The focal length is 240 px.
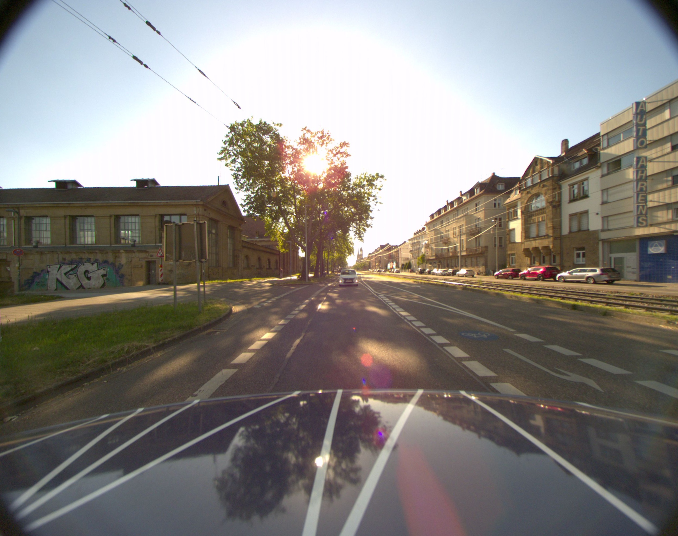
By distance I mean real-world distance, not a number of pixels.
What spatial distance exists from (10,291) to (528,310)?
20.5 metres

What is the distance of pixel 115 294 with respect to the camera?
502 inches

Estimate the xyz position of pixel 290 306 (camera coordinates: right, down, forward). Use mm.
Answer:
(-2138, 1560, 10249)

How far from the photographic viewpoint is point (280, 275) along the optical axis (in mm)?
44070

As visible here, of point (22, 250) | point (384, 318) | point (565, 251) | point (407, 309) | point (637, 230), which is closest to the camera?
point (384, 318)

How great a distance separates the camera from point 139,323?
21.5 ft

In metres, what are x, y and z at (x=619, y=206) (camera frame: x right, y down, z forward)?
(26.73, -6.19, 22.82)

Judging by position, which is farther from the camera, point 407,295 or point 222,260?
point 222,260

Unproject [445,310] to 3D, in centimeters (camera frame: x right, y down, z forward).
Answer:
(381, 144, 860)

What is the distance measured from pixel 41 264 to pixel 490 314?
31665mm

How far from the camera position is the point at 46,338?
5139 mm

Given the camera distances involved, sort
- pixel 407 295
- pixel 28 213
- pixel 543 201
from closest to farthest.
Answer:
pixel 407 295 → pixel 28 213 → pixel 543 201

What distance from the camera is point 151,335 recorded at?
542 cm

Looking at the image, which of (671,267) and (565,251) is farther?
(565,251)

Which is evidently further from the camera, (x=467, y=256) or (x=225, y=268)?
(x=467, y=256)

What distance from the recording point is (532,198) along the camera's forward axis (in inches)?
1274

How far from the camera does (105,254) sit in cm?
1930

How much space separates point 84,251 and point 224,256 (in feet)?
36.5

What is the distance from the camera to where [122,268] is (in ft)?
63.5

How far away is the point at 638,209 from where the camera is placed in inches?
806

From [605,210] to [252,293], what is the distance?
34.3 m

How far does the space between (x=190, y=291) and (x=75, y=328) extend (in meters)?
9.29

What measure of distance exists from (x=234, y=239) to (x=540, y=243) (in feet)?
131
